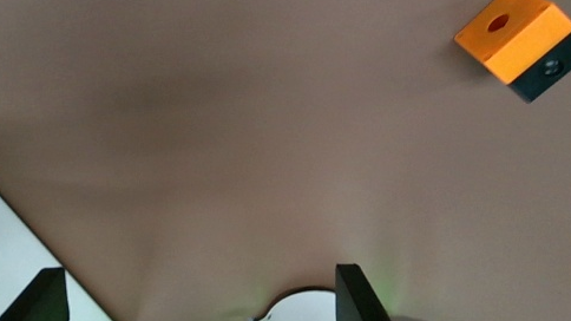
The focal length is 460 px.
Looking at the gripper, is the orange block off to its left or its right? Right.
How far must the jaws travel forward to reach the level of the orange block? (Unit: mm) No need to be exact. 246 mm.
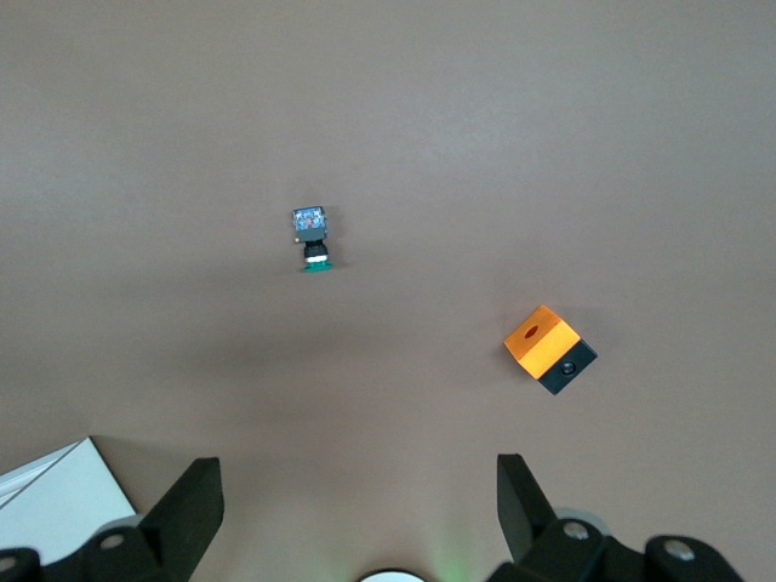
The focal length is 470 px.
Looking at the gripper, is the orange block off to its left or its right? Right.
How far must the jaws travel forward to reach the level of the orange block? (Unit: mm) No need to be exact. 380 mm.
